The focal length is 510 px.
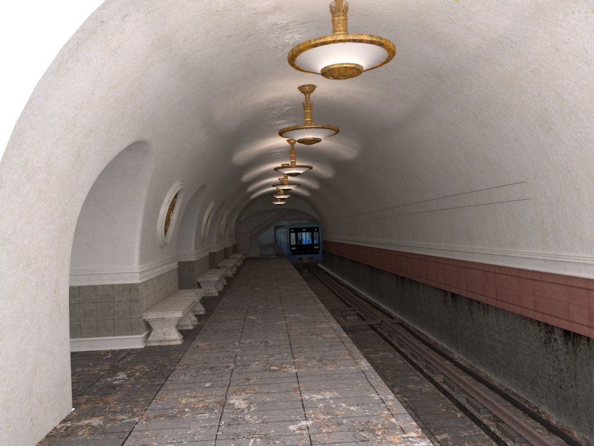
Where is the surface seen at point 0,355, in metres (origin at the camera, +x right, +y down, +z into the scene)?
(-2.15, 0.96, 3.73)

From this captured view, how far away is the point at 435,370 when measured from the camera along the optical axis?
920cm

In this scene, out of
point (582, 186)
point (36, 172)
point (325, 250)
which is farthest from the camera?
point (325, 250)

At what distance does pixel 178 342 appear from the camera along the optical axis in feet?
25.8

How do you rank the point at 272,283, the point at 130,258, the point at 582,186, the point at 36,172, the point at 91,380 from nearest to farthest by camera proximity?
the point at 36,172 < the point at 582,186 < the point at 91,380 < the point at 130,258 < the point at 272,283

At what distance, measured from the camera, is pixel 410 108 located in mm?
8260

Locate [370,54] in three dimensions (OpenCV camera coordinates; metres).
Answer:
(0.65, -1.50, 4.58)

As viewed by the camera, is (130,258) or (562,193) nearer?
(562,193)

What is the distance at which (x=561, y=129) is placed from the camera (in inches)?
220

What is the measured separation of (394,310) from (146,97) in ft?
38.4

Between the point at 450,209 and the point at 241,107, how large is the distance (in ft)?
14.4

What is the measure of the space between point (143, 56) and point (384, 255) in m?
12.3

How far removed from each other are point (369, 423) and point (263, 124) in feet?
24.5

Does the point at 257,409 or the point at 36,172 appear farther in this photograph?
the point at 257,409

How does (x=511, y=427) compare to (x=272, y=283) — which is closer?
(x=511, y=427)

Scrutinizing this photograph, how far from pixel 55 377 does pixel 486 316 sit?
693 cm

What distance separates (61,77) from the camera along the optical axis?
372cm

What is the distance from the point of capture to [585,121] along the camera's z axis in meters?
5.16

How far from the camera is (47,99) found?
372 cm

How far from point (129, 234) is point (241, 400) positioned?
367 centimetres

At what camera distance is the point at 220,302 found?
1239cm

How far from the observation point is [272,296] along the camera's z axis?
1318cm

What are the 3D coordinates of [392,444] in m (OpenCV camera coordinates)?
(0.73, 1.69, 3.92)
